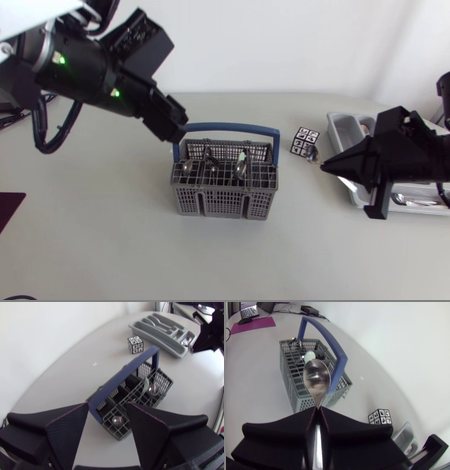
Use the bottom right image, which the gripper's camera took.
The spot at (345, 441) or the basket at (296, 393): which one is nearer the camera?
The spot at (345, 441)
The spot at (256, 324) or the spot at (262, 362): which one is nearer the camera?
The spot at (262, 362)
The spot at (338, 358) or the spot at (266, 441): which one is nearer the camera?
The spot at (266, 441)
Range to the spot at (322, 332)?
Approx. 0.195 metres
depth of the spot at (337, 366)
Approx. 0.183 metres
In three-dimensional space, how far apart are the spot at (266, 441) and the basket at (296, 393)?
Approx. 0.190 metres
